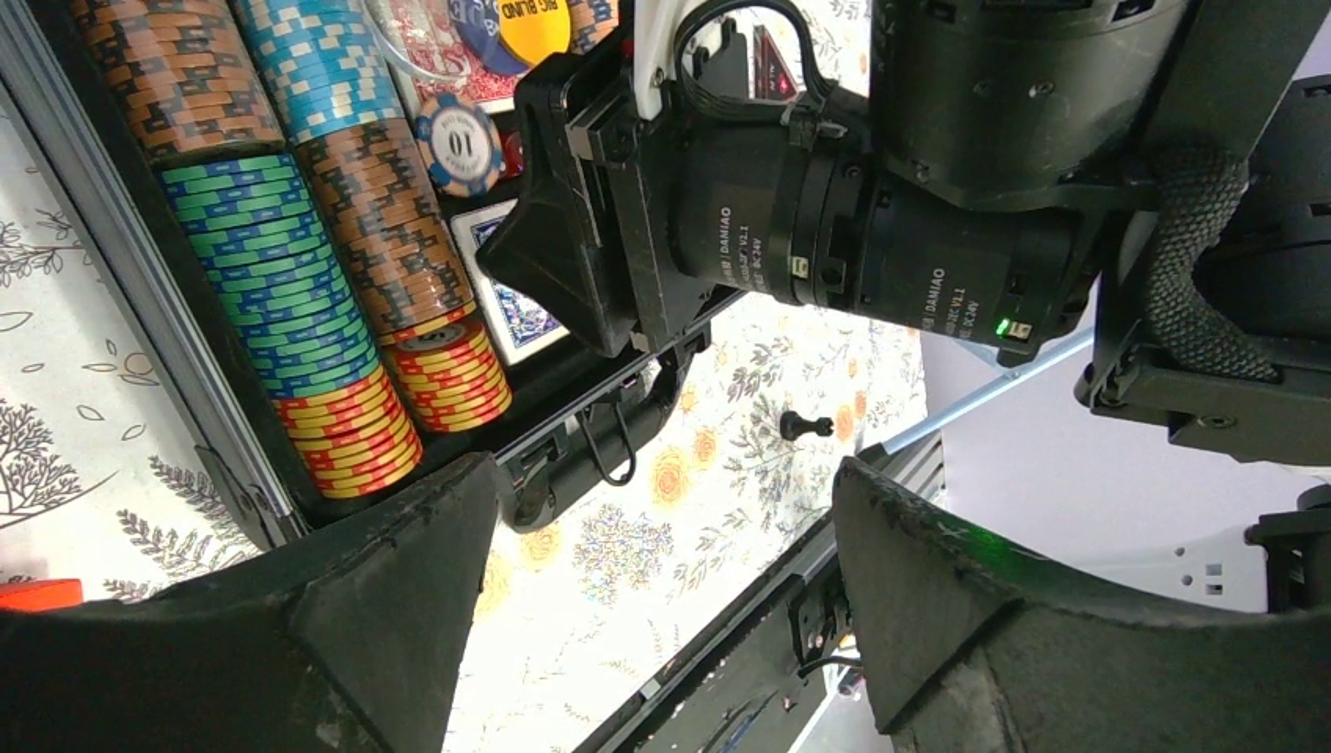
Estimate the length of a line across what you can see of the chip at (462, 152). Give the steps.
Actual size ≈ 4.1 cm
Edges: (442, 93), (477, 195)
Apparent size = √((477 − 442)² + (195 − 93)²) = 108 px
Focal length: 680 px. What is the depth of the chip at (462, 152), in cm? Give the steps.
Distance from the camera = focal length × actual size ÷ apparent size = 680 × 4.1 ÷ 108 = 25.8 cm
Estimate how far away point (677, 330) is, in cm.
22.3
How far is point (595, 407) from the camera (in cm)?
33.2
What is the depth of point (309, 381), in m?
0.21
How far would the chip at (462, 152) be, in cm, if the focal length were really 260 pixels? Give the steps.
Distance from the camera = focal length × actual size ÷ apparent size = 260 × 4.1 ÷ 108 = 9.9 cm
